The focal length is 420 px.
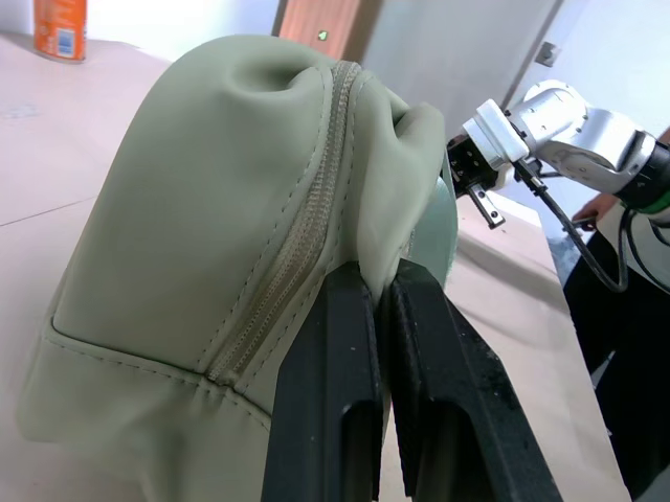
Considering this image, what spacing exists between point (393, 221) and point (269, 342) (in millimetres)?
42

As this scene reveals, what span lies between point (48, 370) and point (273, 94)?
0.093 metres

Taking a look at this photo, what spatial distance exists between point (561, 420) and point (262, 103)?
0.286 meters

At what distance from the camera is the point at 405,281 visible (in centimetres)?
7.8

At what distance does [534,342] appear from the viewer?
0.352m

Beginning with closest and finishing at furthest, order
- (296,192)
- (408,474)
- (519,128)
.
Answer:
1. (408,474)
2. (296,192)
3. (519,128)

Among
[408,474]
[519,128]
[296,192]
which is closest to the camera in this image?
[408,474]

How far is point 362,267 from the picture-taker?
8.6cm

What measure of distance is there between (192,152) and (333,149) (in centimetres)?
3.5

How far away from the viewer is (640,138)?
364mm

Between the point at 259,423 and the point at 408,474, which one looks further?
the point at 259,423

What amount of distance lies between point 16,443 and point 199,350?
0.084m

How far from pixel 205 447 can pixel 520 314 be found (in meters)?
0.350

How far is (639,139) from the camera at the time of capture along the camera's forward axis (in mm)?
365

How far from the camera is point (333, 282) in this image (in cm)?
7.9

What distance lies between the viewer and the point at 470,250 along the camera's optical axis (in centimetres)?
48.7

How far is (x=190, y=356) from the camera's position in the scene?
0.106m

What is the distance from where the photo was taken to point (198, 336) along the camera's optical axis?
0.105m

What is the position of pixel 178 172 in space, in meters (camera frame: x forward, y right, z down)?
(0.099, -0.039, -0.019)

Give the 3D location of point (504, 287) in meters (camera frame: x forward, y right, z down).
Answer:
(0.426, 0.170, 0.038)

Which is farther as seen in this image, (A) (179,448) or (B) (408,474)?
(A) (179,448)

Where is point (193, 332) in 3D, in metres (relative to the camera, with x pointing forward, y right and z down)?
(0.105, -0.038, 0.021)

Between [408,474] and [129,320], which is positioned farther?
[129,320]
